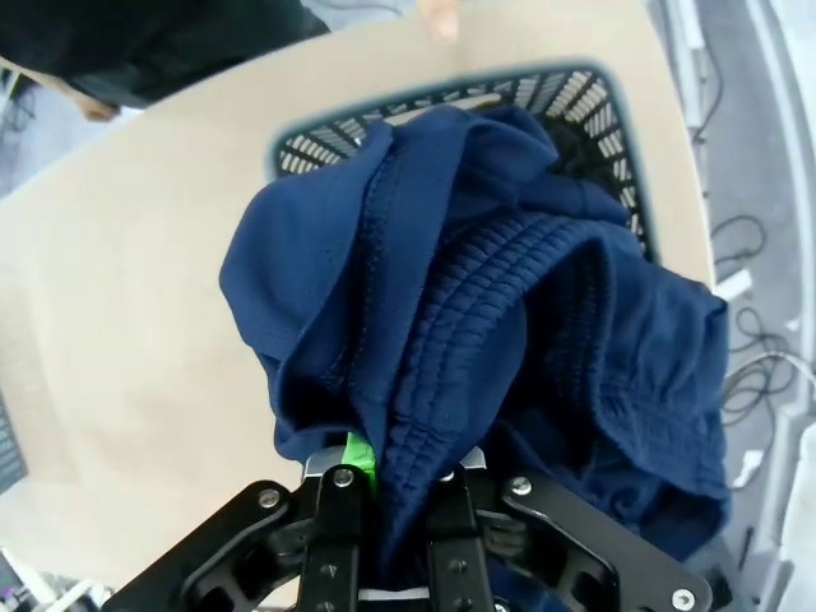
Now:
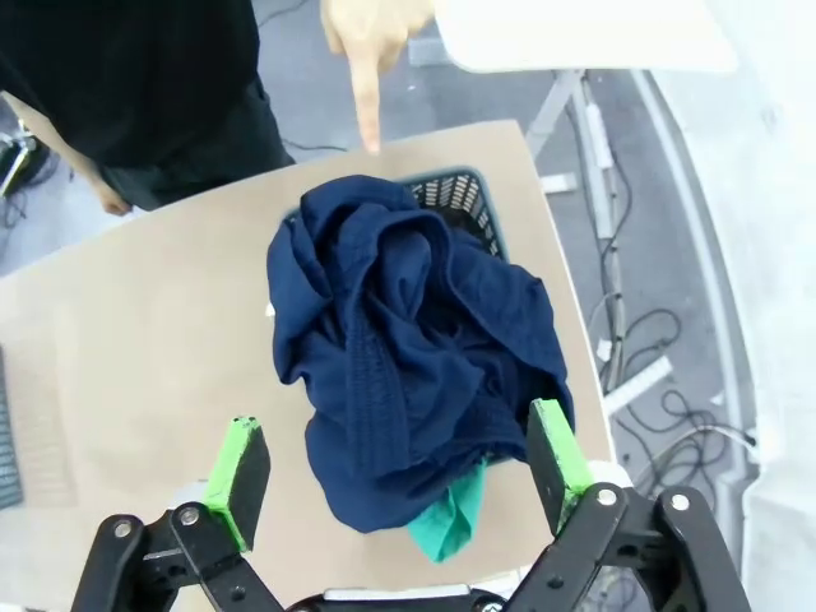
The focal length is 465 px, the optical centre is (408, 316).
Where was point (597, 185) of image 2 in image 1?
[685, 64]
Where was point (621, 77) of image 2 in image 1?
out of view
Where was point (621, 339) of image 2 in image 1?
hidden
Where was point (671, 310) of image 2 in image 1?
[757, 218]
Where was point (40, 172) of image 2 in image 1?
hidden
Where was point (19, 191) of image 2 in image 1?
[26, 92]
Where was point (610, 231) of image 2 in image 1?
[698, 119]
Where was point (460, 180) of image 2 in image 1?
[576, 77]
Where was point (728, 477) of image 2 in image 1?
[790, 410]
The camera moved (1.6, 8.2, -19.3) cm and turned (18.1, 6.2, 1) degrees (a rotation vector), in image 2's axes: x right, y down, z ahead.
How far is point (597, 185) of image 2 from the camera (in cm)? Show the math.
Match in image 1: (685, 64)
Lens distortion: too large to triangulate
Estimated depth: about 151.9 cm
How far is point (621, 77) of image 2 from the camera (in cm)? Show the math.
Match in image 1: out of view, so can't triangulate
Estimated depth: about 159.0 cm
